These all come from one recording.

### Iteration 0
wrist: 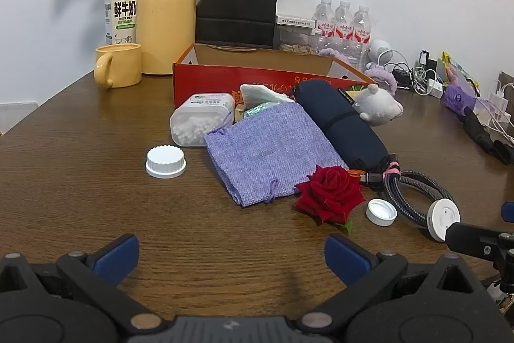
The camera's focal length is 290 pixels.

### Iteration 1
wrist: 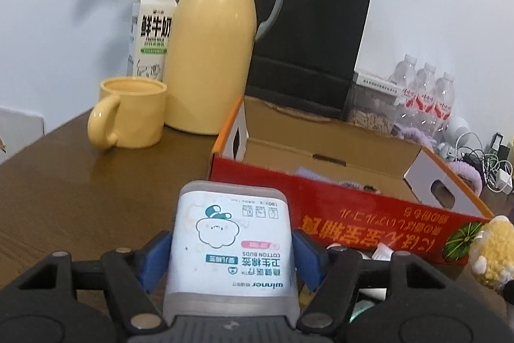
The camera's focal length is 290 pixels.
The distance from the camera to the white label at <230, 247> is 12.2 centimeters.
